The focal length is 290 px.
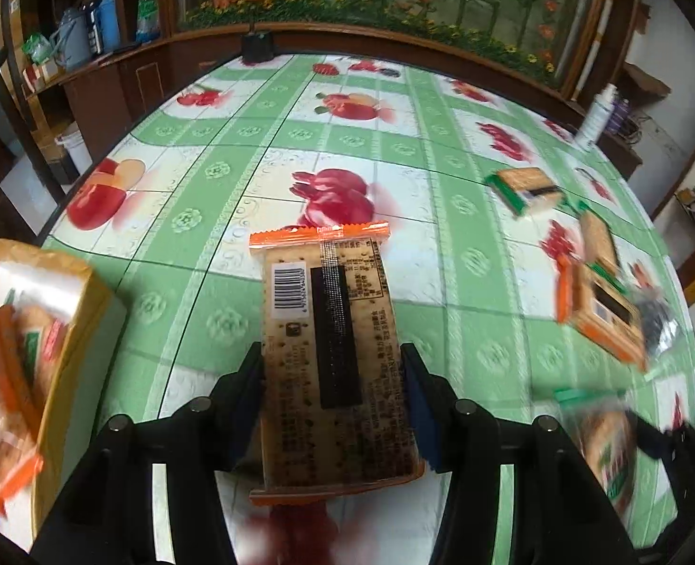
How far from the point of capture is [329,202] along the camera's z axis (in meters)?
0.199

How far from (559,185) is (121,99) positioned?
148.7 cm

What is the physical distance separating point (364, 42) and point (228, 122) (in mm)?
939

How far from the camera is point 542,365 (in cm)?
15.1

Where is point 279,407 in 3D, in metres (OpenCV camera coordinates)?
(-0.024, 0.044, 0.095)

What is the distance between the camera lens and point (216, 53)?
822 mm

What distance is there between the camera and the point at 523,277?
0.187 metres

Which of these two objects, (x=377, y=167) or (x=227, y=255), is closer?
(x=227, y=255)

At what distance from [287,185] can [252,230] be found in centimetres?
5.0

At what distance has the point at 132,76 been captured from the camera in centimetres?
73.4

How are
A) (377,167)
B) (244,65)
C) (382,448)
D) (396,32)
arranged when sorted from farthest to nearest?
(396,32), (244,65), (377,167), (382,448)

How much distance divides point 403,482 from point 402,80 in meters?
0.497

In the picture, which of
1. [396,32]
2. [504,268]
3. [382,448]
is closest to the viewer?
[382,448]

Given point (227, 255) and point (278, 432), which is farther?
point (227, 255)

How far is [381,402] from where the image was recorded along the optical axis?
9.8 cm

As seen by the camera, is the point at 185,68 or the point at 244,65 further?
the point at 185,68

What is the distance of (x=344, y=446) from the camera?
8.9 centimetres

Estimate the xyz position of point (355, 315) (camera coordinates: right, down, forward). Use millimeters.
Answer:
(3, 13, 115)

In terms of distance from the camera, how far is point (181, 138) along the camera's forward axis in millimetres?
232

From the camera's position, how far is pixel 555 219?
0.237 meters

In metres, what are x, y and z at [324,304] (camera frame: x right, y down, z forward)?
(-0.009, 0.009, 0.116)

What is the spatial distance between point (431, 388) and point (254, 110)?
0.316 meters

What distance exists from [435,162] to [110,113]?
144.3 cm
